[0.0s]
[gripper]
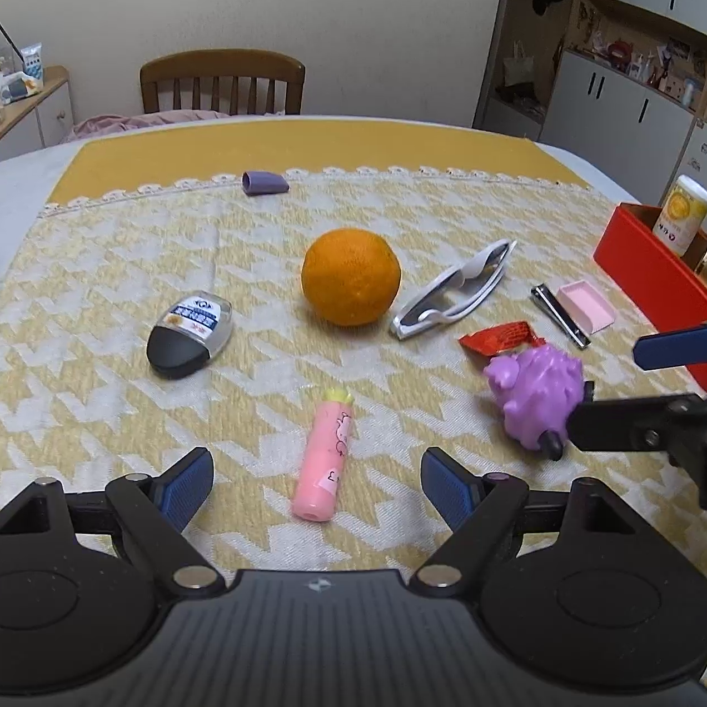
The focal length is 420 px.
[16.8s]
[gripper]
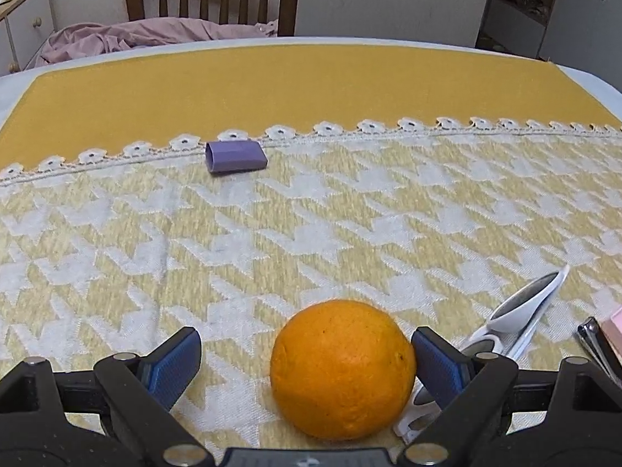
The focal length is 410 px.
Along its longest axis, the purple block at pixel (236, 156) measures 4 centimetres.
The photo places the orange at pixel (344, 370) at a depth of 13 centimetres.
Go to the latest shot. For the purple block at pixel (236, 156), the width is 2 centimetres.
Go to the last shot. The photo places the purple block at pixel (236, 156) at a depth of 26 centimetres.
